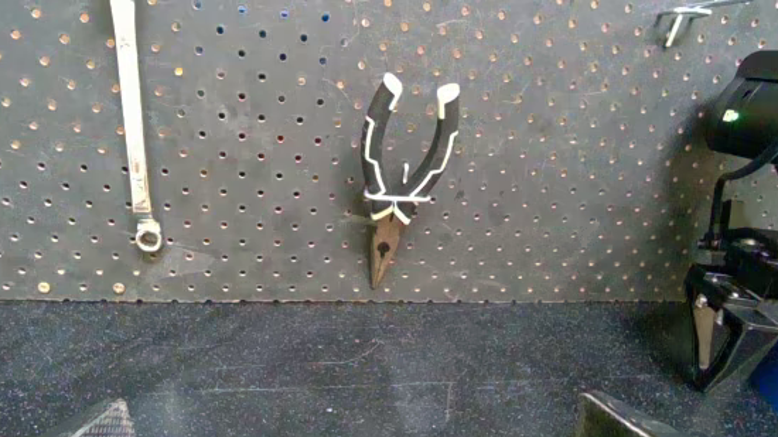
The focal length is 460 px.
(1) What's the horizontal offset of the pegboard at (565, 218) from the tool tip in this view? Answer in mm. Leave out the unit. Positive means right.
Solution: 165
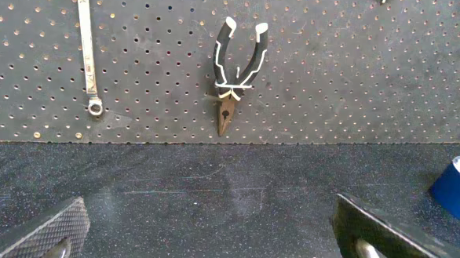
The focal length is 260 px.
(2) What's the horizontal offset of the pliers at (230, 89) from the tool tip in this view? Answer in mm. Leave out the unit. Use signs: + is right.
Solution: 18
